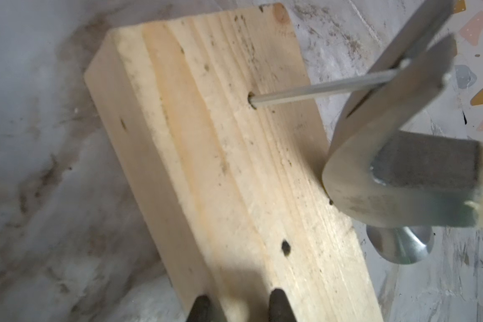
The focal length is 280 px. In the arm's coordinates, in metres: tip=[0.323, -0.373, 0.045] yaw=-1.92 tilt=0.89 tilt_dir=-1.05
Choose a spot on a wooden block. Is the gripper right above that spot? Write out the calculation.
Wooden block: pixel (221, 164)
Going straight down, the gripper lands at: (228, 310)
Offset right in the image ≈ -0.011 m
Offset up in the image ≈ 0.045 m
Image right, in the arm's axes = (cos(yaw), sin(yaw)) = (cos(-1.92), sin(-1.92)) = (-0.342, -0.940)
Image up, in the arm's axes = (-sin(yaw), cos(yaw)) = (0.940, -0.342)
Move = offset right * image right + offset up * image up = -0.011 * (-0.342, -0.940) + 0.045 * (0.940, -0.342) = (0.046, -0.005) m
Goal = tip + move = (0.323, -0.373) + (0.046, -0.005) = (0.369, -0.378) m
Distance to move = sqrt(0.046^2 + (-0.005)^2) = 0.046 m
Lined up (within 0.02 m)? 0.046 >= 0.02, so no
